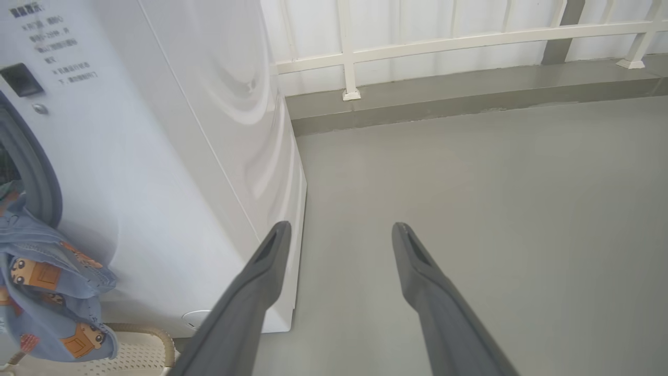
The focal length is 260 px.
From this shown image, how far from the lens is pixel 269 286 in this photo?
0.080 metres

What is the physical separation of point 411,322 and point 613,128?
899mm

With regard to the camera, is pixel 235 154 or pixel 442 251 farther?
pixel 442 251

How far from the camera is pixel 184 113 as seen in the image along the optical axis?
21.1 cm

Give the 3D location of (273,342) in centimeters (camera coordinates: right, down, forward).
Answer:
(-10.5, 23.2, 44.4)

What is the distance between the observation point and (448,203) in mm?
629

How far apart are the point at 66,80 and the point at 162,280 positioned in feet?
0.781

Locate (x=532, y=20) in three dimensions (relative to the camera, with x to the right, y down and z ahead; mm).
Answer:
(720, -687, 884)

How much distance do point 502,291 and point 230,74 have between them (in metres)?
0.538

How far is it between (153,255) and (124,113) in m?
0.170

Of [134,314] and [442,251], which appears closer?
[134,314]

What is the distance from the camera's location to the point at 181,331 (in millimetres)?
425

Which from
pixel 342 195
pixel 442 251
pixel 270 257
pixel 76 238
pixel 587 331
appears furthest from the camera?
pixel 342 195

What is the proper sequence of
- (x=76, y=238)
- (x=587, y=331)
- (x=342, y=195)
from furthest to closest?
1. (x=342, y=195)
2. (x=587, y=331)
3. (x=76, y=238)

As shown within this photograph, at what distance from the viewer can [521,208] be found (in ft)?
1.886

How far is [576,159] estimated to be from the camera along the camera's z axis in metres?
0.665

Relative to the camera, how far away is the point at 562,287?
16.74 inches

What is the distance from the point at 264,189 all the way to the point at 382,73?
3.007 ft

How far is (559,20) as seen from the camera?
2.854ft

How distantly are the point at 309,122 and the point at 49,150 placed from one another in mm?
845

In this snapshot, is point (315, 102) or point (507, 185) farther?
point (315, 102)

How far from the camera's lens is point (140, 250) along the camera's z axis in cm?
27.4

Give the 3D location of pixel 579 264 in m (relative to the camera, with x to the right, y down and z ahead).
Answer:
(0.446, 0.099, 0.450)
